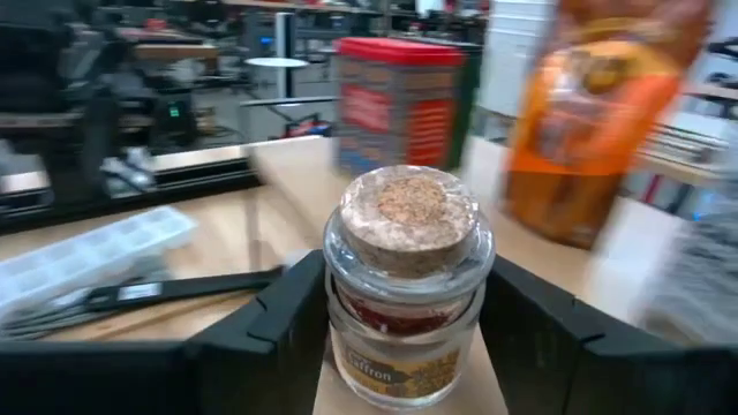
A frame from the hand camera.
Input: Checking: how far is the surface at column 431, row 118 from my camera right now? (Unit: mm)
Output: 199 millimeters
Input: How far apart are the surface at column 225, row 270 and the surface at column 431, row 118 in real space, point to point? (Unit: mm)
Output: 276 millimeters
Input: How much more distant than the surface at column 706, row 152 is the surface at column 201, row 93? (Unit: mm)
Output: 3072 millimeters
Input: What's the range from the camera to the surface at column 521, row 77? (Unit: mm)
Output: 983 millimeters
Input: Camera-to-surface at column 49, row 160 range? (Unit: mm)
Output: 404 millimeters
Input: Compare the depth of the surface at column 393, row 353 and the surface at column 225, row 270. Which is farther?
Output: the surface at column 225, row 270
